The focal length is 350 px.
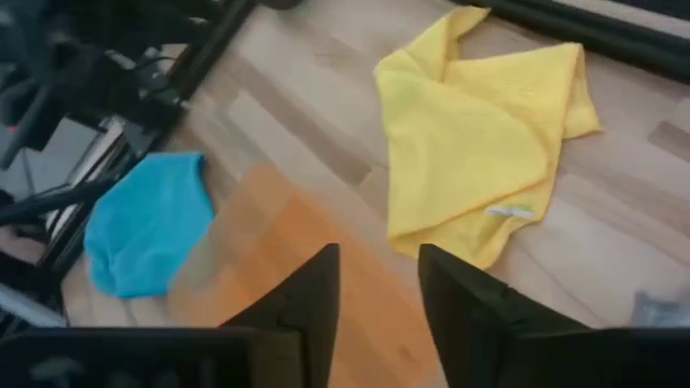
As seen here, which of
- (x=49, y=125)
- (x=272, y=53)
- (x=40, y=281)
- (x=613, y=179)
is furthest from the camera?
(x=49, y=125)

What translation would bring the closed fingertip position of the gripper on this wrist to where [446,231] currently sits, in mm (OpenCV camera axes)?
(80, 13, 205)

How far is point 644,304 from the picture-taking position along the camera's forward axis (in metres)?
0.236

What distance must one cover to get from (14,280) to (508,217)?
770mm

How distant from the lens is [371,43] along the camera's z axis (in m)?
0.422

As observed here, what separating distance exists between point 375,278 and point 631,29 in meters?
0.295

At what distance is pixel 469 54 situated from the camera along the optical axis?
35.3cm

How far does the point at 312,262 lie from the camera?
90mm

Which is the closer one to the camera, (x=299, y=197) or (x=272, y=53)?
(x=299, y=197)

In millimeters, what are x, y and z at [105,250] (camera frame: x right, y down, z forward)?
(-369, 84, 529)

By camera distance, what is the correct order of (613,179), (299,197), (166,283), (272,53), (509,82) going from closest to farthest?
(613,179), (509,82), (299,197), (166,283), (272,53)

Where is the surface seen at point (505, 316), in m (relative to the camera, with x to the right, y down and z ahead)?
(0.028, 0.021, 0.062)

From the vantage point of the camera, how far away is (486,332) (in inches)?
2.59

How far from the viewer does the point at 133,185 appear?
21.73 inches

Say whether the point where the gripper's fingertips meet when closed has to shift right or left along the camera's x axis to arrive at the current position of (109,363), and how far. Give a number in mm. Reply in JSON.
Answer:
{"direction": "left", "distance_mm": 35}

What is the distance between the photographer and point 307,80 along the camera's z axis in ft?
1.511

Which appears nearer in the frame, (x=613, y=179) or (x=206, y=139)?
(x=613, y=179)

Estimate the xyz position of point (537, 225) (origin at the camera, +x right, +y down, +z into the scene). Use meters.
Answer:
(0.155, 0.024, 0.282)

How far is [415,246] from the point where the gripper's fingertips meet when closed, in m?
0.223

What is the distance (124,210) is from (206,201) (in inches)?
6.62

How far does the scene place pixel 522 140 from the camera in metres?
0.290

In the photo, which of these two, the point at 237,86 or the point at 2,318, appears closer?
the point at 237,86

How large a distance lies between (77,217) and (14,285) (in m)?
0.139

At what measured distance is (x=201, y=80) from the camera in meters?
0.584

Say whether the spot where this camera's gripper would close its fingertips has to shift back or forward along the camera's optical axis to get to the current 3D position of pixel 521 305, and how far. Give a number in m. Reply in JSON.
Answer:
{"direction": "back", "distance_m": 0.043}

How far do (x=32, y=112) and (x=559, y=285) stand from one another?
1076 millimetres

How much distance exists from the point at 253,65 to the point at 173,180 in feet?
0.697
